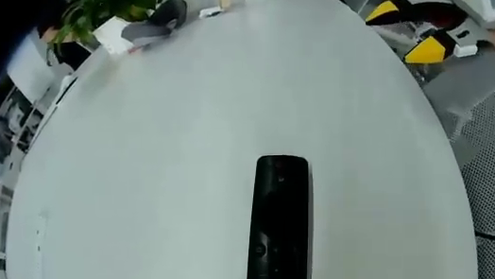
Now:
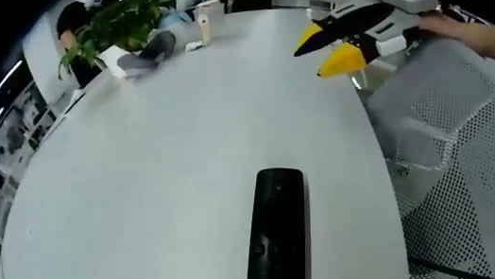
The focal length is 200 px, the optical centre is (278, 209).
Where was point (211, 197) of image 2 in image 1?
[322, 187]
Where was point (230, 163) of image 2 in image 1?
[329, 147]
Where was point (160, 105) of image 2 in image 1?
[196, 74]
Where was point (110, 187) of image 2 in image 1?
[154, 181]
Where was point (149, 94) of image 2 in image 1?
[172, 63]
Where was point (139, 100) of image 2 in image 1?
[159, 71]
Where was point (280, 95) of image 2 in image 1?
[346, 72]
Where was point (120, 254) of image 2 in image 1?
[205, 271]
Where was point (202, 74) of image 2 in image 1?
[238, 40]
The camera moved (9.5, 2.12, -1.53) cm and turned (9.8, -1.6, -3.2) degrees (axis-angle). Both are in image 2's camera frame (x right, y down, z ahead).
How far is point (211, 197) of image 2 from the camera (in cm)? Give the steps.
Match in image 1: (322, 187)
Lens distortion: small
With the camera's turn undone = (322, 187) rotated by (-9.8, 1.6, 3.2) degrees = (328, 224)
Parallax in x = 328 - 211 = 117 px
Pixels from centre = 328 - 278 = 50 px
Depth = (focal length * move right - pixels from centre * move ahead) / parallax = (200 * 9.5 - 50 * (-1.53)) / 117 = (1900 - (-76.5)) / 117 = 1976.5 / 117 = 16.9 cm
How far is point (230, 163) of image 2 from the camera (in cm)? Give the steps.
Match in image 1: (329, 147)
Lens distortion: small
With the camera's turn undone = (329, 147) rotated by (-9.8, 1.6, 3.2) degrees = (335, 186)
Parallax in x = 335 - 230 = 105 px
Pixels from centre = 335 - 278 = 57 px
Depth = (focal length * move right - pixels from centre * move ahead) / parallax = (200 * 9.5 - 57 * (-1.53)) / 105 = (1900 - (-87.21)) / 105 = 1987.21 / 105 = 18.9 cm
